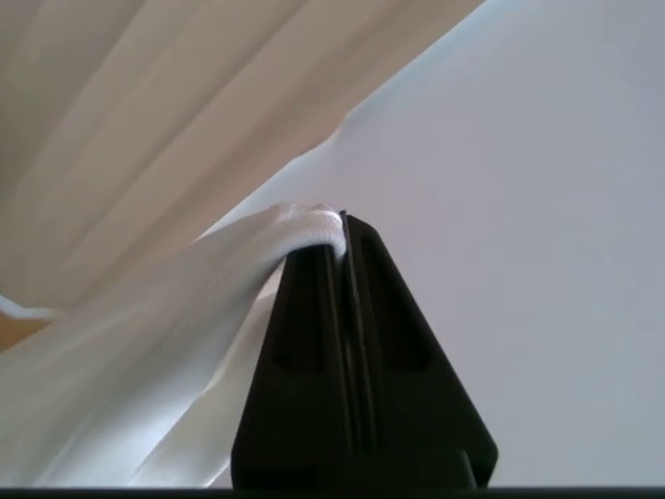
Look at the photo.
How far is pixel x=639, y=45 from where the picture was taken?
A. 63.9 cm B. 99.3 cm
A. 63.9 cm
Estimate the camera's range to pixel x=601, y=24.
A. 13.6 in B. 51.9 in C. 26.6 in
C. 26.6 in
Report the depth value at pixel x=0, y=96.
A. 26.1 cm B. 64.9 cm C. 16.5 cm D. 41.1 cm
B. 64.9 cm
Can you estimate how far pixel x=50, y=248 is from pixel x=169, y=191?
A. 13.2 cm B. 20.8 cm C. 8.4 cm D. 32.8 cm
D. 32.8 cm
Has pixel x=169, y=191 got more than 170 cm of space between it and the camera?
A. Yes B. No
B. No
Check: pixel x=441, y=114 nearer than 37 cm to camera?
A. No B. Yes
A. No
